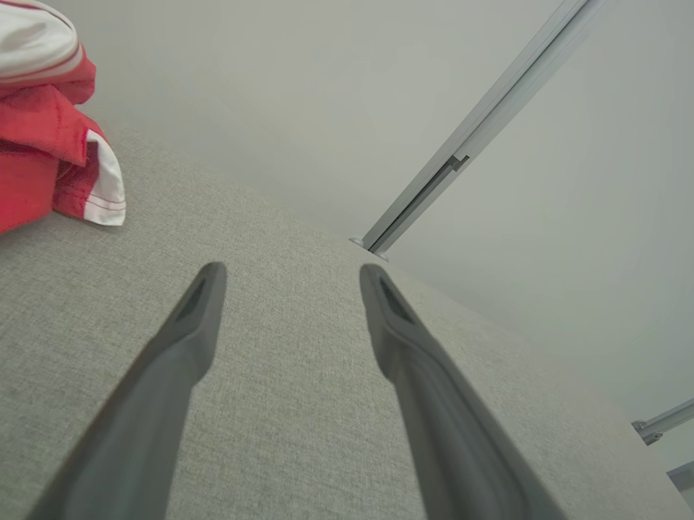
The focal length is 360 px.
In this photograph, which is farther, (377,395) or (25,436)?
(377,395)

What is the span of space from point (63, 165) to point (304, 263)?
206 mm

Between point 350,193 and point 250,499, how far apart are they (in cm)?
61.1

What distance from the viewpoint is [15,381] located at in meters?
0.141

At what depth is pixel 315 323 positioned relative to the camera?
28.6 cm

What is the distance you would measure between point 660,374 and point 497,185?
777 millimetres

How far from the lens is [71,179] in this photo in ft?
0.691

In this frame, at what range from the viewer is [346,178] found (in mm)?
707

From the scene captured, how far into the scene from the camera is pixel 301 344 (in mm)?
261

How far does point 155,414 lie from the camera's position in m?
0.060

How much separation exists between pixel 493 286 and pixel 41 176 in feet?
2.822

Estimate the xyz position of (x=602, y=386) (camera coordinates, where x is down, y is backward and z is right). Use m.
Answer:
(0.349, -1.061, 0.703)

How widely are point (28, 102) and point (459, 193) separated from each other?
692 mm

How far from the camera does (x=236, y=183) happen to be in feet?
1.281

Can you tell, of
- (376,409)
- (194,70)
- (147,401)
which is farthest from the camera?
(194,70)

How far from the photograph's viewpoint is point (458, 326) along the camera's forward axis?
0.443 meters

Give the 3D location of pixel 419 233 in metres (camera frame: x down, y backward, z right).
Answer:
(-0.056, -0.786, 0.152)

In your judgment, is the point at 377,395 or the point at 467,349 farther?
the point at 467,349

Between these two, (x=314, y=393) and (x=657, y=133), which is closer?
(x=314, y=393)

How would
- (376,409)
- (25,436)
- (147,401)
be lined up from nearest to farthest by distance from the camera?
(147,401) → (25,436) → (376,409)

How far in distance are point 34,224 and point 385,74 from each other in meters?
0.566

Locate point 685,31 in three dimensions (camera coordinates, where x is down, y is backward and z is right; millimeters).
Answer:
(-363, -583, 536)

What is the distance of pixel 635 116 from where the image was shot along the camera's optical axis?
25.84 inches
